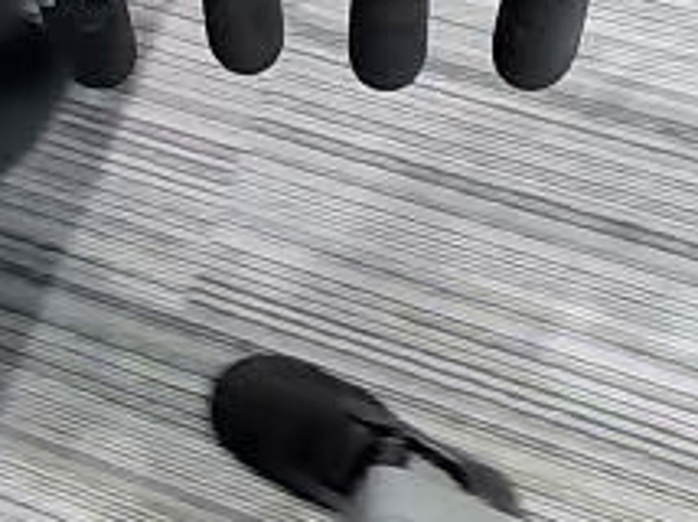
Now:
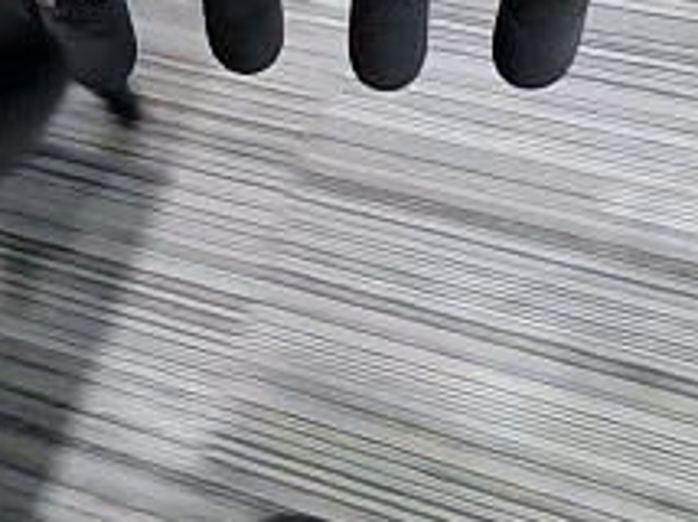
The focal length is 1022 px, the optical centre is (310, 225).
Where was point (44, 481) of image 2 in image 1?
[29, 319]
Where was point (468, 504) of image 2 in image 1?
[441, 346]
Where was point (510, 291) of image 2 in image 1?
[497, 148]
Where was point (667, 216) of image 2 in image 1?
[658, 76]
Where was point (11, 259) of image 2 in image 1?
out of view
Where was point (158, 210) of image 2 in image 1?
[151, 49]
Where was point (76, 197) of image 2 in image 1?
hidden
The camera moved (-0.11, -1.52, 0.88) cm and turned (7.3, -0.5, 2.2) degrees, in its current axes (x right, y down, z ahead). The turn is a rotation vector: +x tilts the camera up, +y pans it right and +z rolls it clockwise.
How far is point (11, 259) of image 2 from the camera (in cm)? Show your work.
In image 1: out of view, so can't triangulate
Estimated depth ≈ 67.4 cm
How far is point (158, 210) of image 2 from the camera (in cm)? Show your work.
In image 1: (151, 49)
Lens distortion: small
With the camera's turn undone = (151, 49) rotated by (-7.3, 0.5, -2.2) degrees = (158, 187)
Disparity in y = 187 − 210 = -23 px
Pixels from centre = 187 − 225 = -38 px
Depth = (focal length × move down − pixels from centre × move ahead) / disparity = (1022 × (-1.52) − (-38) × 0.88) / (-23) = (-1553.44 − (-33.44)) / (-23) = -1520 / (-23) = 66.1 cm
